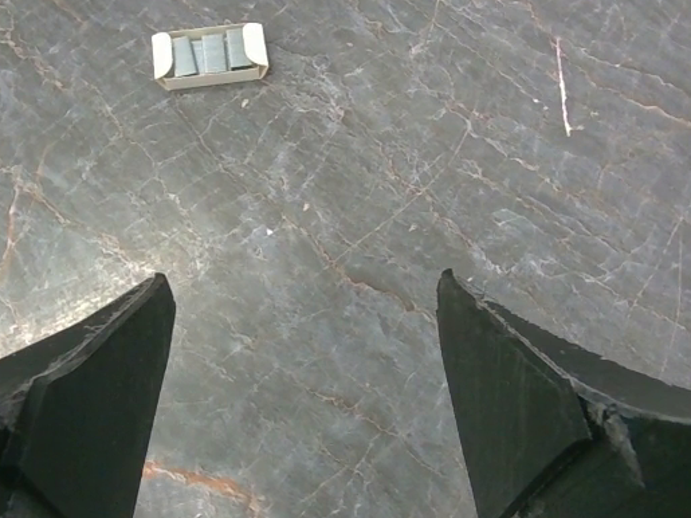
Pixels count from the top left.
After a 40 centimetres push forward along its pointing axis, is the end effector still shy of the tape measure at (345, 53)? Answer yes or no. I can't see the tape measure here.
Give a pixel on a staple box, and its distance along the optical axis in cm. (209, 55), 32.7 centimetres
